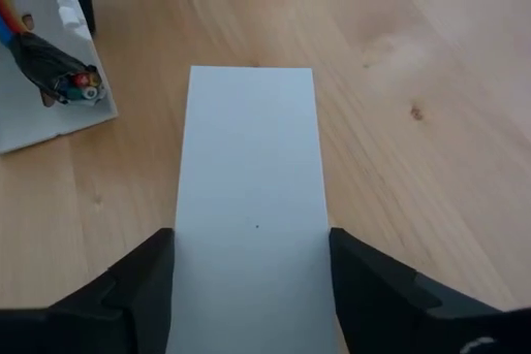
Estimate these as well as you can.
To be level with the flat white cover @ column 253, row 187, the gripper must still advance 1.6 cm.
